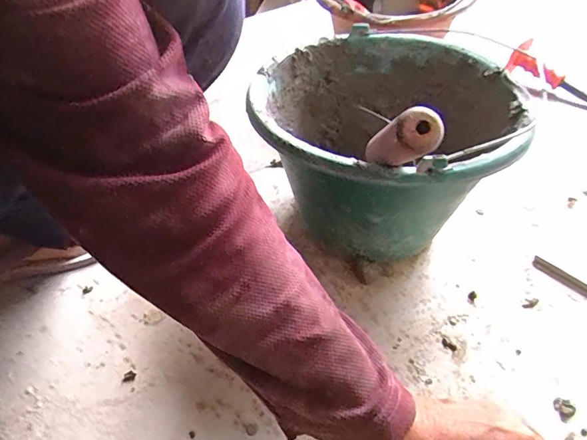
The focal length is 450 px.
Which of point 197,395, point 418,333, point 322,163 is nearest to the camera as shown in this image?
point 322,163

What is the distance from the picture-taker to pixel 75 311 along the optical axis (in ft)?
1.53

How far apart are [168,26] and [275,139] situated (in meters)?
0.16

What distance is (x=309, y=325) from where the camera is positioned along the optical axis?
27.5cm

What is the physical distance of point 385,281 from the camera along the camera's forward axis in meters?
0.49

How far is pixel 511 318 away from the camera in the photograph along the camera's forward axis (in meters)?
0.46

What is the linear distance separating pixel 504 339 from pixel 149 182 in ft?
1.24

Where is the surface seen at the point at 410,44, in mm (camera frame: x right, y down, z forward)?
(142, -211, 537)

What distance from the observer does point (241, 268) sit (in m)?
0.26

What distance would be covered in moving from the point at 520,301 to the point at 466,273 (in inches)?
2.37

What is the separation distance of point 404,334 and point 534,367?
0.396ft

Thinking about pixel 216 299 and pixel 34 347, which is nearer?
pixel 216 299

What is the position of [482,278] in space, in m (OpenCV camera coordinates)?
(0.208, 0.065, 0.491)

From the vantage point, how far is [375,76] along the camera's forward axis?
21.68 inches

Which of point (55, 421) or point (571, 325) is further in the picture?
point (571, 325)

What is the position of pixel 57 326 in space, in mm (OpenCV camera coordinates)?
(-241, 108, 454)

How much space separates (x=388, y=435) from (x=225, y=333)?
0.394 feet

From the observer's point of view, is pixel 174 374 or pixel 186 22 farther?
pixel 174 374

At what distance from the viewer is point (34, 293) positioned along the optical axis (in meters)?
0.48

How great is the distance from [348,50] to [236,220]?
0.36 metres

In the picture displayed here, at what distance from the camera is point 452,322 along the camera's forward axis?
45.6 centimetres

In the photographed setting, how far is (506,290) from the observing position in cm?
48.2

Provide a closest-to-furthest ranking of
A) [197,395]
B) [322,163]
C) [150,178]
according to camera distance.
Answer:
1. [150,178]
2. [322,163]
3. [197,395]
